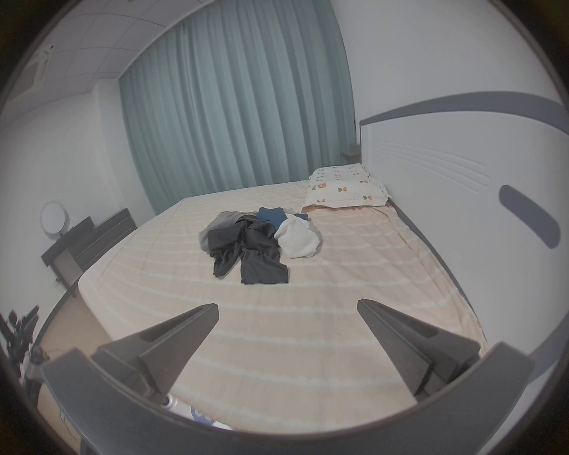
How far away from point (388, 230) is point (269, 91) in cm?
160.1

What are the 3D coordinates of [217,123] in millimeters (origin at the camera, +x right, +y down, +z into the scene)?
(-740, -1174, 1427)

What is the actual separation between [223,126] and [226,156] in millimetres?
345

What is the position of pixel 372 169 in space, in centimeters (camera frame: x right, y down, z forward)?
(57.0, -37.6, 86.2)

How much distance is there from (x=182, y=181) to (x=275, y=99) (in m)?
1.641

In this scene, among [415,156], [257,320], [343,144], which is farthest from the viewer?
[343,144]

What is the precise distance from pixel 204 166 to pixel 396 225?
80.44 inches

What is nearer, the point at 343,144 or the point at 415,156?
the point at 415,156

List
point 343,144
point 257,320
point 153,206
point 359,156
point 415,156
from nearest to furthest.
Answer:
1. point 257,320
2. point 415,156
3. point 359,156
4. point 343,144
5. point 153,206

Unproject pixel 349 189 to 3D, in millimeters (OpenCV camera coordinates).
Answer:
(324, -194, 711)

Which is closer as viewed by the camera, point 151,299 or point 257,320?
point 257,320

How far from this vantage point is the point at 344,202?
0.710 m

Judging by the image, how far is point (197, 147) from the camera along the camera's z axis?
1623 mm

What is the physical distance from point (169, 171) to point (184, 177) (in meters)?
0.328

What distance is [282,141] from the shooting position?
1447 mm

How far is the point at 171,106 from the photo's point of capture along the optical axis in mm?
1353

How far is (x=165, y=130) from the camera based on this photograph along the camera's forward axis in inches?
60.48

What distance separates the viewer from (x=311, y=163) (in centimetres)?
155.5

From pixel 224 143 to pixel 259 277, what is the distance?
66.27 inches

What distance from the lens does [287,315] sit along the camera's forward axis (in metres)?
0.332

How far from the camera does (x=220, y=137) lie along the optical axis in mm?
1509

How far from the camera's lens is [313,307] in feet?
1.105

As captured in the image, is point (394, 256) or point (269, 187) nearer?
point (394, 256)
